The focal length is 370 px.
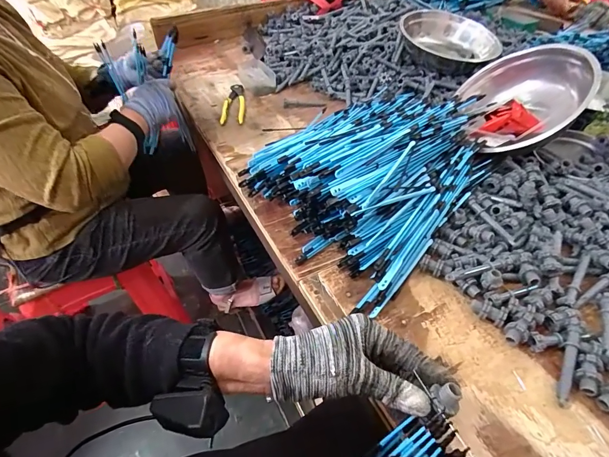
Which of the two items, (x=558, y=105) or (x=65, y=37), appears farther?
(x=65, y=37)

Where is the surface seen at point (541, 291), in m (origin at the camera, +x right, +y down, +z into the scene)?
(0.287, 0.076, 0.459)

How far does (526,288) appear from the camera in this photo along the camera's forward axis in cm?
47.0

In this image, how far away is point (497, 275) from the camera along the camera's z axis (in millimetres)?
454

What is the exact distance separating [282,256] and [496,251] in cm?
29.4

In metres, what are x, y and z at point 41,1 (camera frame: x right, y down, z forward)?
(-1.335, -1.153, 1.815)

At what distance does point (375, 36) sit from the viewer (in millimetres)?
929

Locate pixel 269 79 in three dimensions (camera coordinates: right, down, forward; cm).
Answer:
(-8.3, -35.3, 87.0)

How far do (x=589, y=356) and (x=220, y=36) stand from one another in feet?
3.883

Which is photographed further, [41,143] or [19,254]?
[19,254]

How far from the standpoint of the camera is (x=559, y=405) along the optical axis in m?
0.383

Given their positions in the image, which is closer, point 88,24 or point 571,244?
point 571,244

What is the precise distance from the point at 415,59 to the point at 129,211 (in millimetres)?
751

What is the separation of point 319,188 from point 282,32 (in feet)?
2.721

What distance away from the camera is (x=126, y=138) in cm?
67.9

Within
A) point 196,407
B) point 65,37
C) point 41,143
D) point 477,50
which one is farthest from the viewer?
point 65,37

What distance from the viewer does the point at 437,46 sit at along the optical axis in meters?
0.914

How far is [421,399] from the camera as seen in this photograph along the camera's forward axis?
281mm

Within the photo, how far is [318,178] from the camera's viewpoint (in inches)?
19.51

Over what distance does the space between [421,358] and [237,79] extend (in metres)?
0.864

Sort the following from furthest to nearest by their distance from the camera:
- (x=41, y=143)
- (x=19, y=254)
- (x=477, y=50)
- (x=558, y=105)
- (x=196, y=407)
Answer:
1. (x=477, y=50)
2. (x=19, y=254)
3. (x=558, y=105)
4. (x=41, y=143)
5. (x=196, y=407)

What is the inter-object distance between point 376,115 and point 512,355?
1.414ft

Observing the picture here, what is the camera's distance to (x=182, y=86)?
0.935 metres
